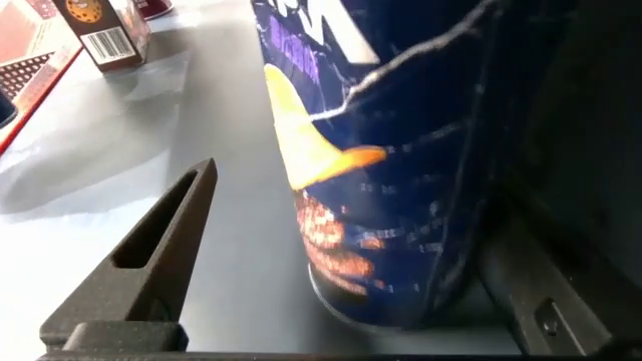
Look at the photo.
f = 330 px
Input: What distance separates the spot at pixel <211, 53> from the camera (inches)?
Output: 13.3 in
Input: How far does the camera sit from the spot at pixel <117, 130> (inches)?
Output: 10.4 in
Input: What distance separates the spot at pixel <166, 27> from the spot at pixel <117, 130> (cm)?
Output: 21.0 cm
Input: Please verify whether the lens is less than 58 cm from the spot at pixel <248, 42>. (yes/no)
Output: Yes
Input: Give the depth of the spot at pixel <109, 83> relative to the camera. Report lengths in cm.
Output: 32.0 cm
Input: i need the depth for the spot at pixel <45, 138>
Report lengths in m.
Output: 0.268 m
